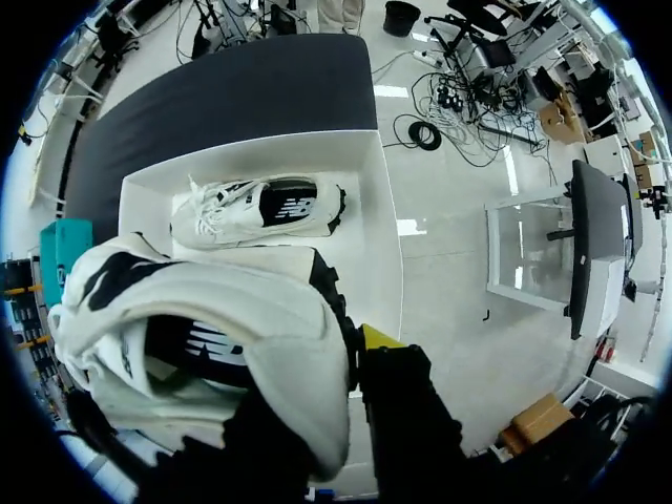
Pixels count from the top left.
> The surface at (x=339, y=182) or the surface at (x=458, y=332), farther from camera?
The surface at (x=458, y=332)
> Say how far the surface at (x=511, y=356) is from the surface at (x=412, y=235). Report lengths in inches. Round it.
53 inches
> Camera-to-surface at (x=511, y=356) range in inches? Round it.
47 inches
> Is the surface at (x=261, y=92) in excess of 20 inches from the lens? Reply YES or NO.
NO
